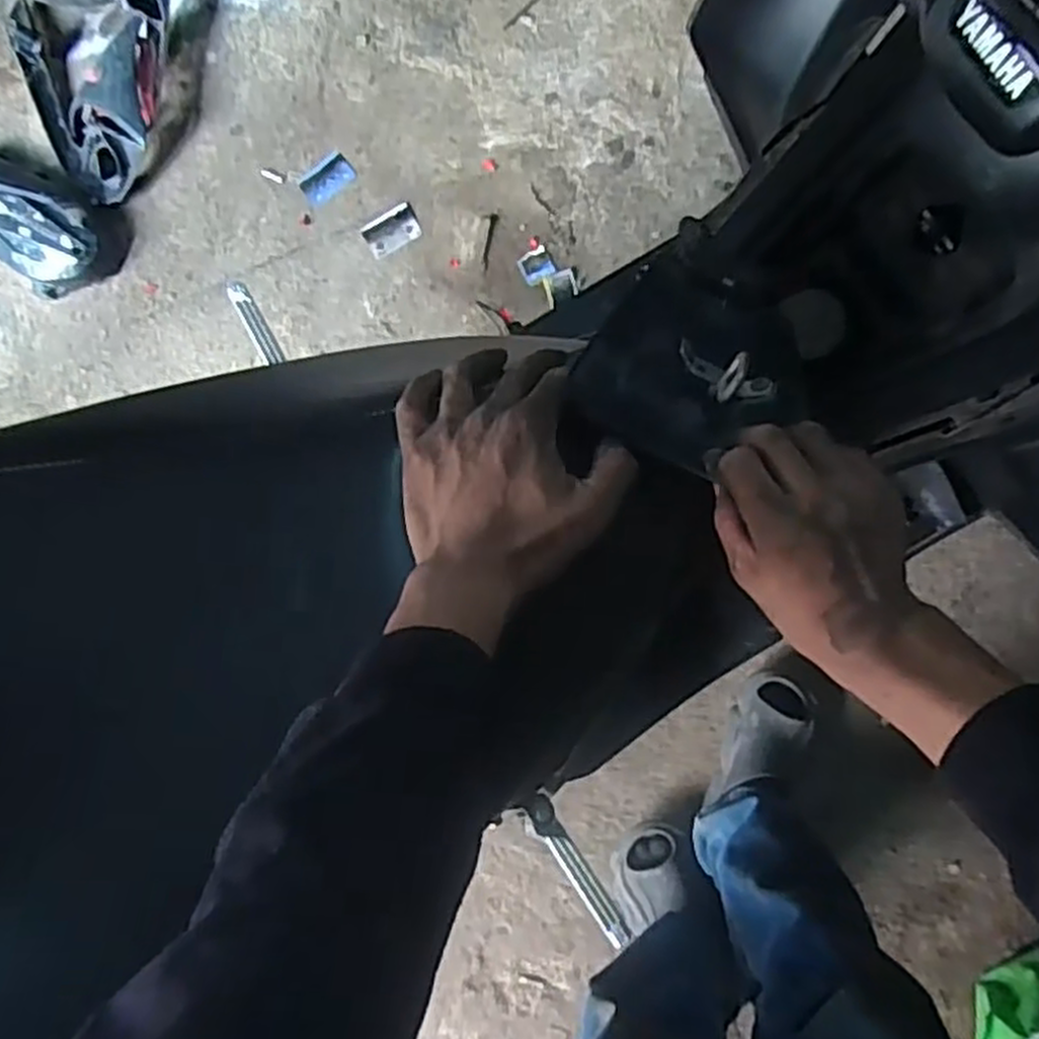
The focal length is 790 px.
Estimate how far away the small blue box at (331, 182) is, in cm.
129.1
